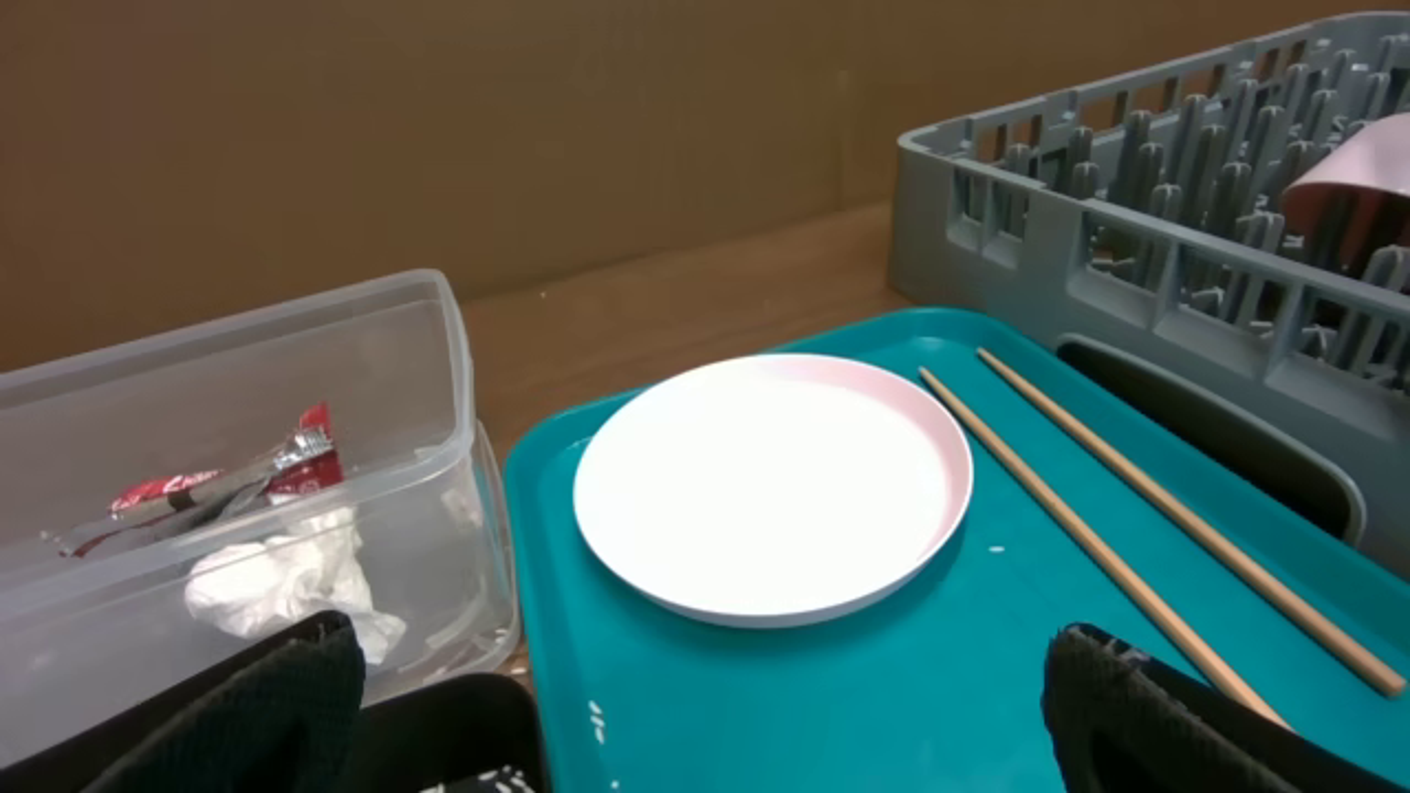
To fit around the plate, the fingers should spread 183 millimeters.
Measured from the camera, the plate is 347 millimeters away.
